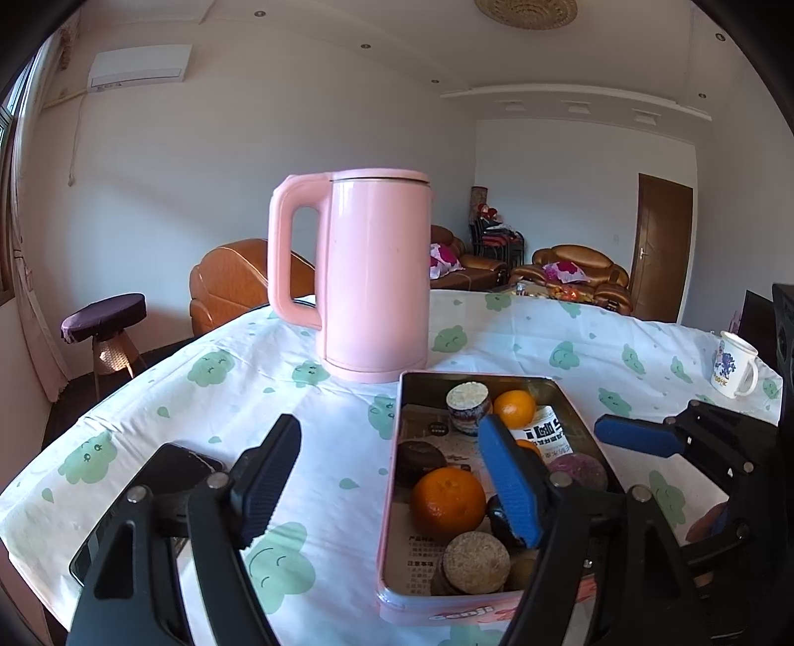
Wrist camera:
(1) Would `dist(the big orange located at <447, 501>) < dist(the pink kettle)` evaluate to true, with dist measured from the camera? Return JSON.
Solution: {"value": "yes"}
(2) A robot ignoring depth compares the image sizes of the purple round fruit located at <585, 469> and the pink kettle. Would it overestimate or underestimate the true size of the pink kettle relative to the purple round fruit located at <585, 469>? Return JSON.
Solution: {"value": "underestimate"}
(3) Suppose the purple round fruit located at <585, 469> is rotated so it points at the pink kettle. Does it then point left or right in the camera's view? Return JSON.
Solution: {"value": "left"}
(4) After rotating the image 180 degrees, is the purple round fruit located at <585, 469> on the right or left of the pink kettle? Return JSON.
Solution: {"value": "left"}
